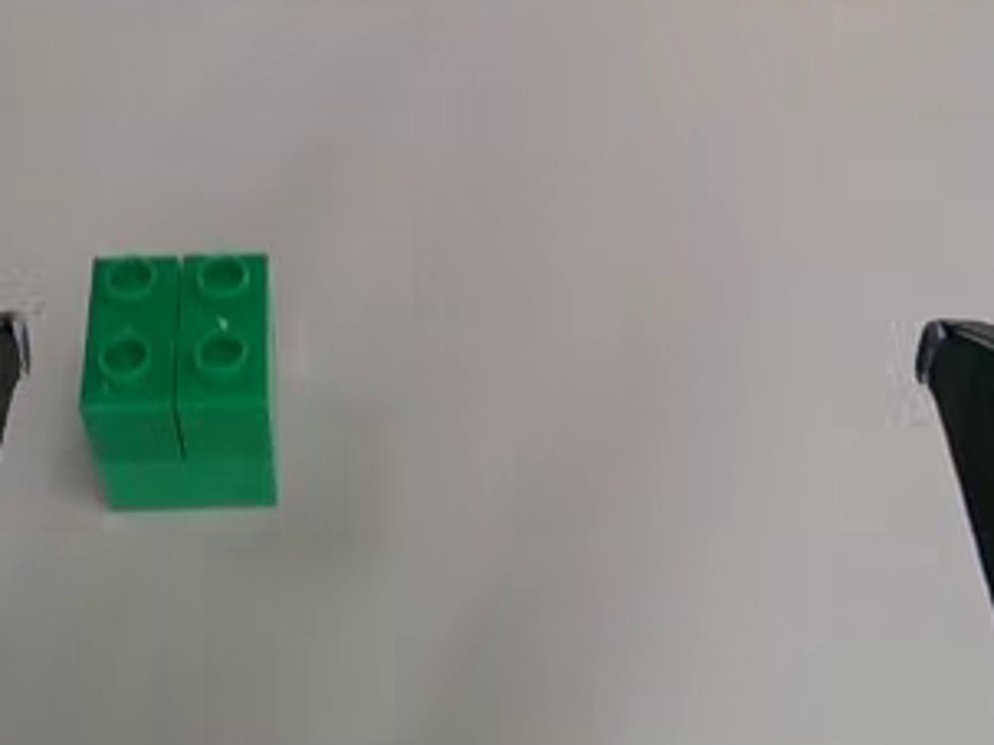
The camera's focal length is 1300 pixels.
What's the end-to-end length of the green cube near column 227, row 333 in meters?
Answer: 0.033
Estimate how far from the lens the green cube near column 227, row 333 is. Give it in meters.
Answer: 0.210
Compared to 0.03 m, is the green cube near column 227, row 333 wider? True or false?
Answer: false
